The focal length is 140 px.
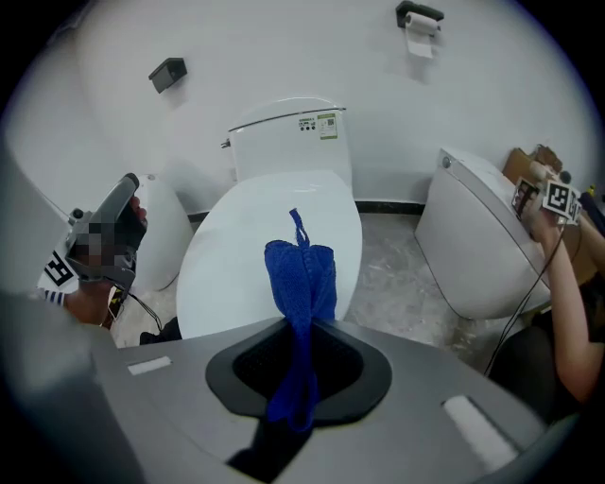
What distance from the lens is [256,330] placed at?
3.06 inches

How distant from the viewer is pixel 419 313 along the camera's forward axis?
475 millimetres

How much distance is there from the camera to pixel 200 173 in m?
0.790

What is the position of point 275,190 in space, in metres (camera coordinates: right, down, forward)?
(-0.067, -0.133, 0.326)

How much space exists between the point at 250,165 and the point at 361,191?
0.639 metres

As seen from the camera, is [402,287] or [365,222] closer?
[402,287]

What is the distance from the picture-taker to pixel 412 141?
524 mm

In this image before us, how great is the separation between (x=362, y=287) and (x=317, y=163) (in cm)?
53.5

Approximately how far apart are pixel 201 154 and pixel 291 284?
1.048 metres

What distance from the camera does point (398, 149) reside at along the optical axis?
0.574 metres

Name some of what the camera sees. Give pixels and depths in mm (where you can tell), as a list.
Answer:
- tank [289, 138]: 369 mm
- blue cloth [301, 279]: 108 mm
- toilet lid [247, 250]

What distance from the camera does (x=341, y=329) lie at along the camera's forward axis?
3.23 inches

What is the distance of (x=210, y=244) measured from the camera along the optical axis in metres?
0.255

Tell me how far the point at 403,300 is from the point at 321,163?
631 mm

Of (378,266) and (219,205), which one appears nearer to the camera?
(219,205)

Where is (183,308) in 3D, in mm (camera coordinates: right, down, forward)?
(-192, 101, 178)

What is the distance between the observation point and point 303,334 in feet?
0.308

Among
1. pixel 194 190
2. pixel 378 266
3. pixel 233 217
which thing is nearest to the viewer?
pixel 233 217
